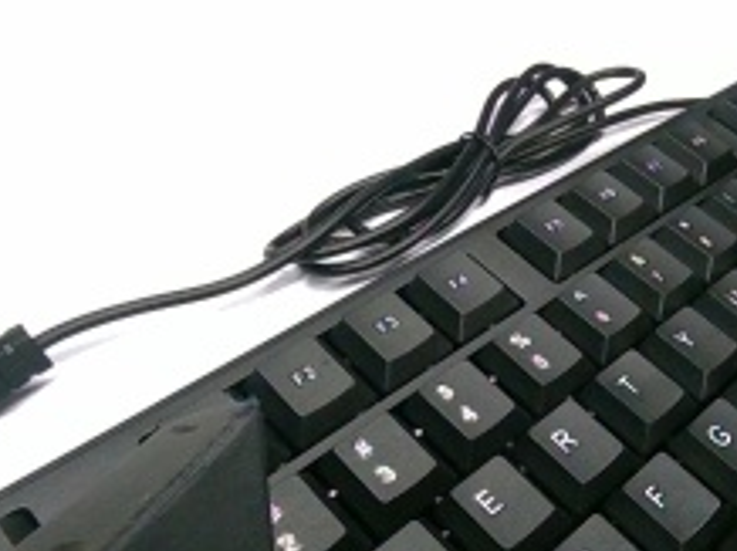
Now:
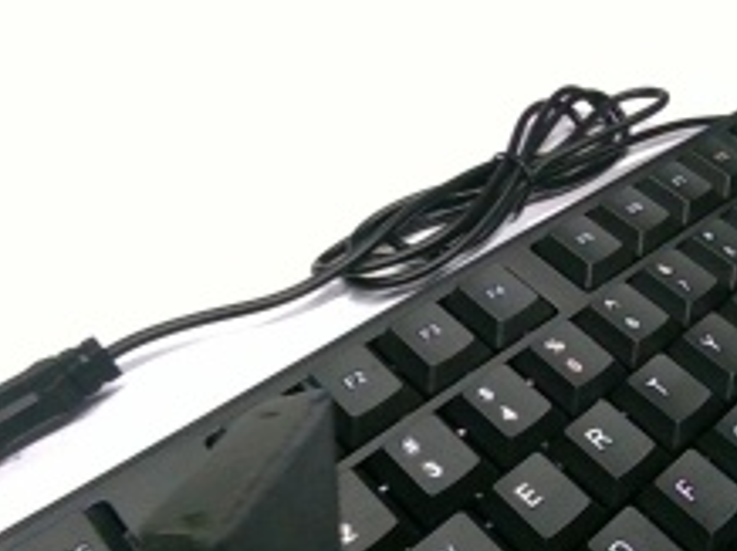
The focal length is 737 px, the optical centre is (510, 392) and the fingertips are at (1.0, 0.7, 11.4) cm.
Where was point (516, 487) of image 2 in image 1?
[475, 493]
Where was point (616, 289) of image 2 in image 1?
[587, 279]
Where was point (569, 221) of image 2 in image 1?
[538, 207]
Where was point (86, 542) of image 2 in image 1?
out of view
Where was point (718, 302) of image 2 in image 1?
[693, 295]
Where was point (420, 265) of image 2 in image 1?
[380, 251]
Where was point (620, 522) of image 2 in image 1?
[586, 531]
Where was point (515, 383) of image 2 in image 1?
[477, 380]
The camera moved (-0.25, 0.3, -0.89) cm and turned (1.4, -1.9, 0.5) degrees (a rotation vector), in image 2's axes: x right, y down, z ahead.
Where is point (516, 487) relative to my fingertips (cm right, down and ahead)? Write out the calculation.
In image 1: (475, 493)
Lens distortion: small
Corrected for the turn = (475, 493) rotated by (-1.4, 1.9, -0.5) degrees = (500, 511)
Disparity in y = 511 - 487 = 24 px
Pixels from centre = 511 - 392 = 119 px
Depth = (focal length * move down - pixels from centre * move ahead) / disparity = (737 * 0.3 - 119 * (-0.89)) / 24 = (221.1 - (-105.91)) / 24 = 327.01 / 24 = 13.6 cm
Right of the camera = (x - centre x) * depth / focal length = (516 - 510) * 13.6 / 737 = 0.1 cm
Down from the camera = (y - centre y) * depth / focal length = (487 - 392) * 13.6 / 737 = 1.8 cm
From the fingertips = (right, down, depth) - fingertips = (0.1, 1.8, 13.6) - (1.0, 0.7, 11.4) = (-0.9, 1.1, 2.2) cm
Between the fingers? no
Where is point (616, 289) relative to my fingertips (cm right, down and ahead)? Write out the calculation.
In image 1: (587, 279)
Lens distortion: small
Corrected for the turn = (587, 279) rotated by (-1.4, 1.9, -0.5) degrees = (611, 296)
Disparity in y = 296 - 289 = 7 px, too small to triangulate
Estimated depth: about 16.6 cm
Right of the camera = (x - centre x) * depth / focal length = (616 - 510) * 16.6 / 737 = 2.4 cm
Down from the camera = (y - centre y) * depth / focal length = (289 - 392) * 16.6 / 737 = -2.3 cm
From the fingertips = (right, down, depth) - fingertips = (2.4, -2.3, 16.6) - (1.0, 0.7, 11.4) = (1.4, -3.0, 5.2) cm
Between the fingers? no
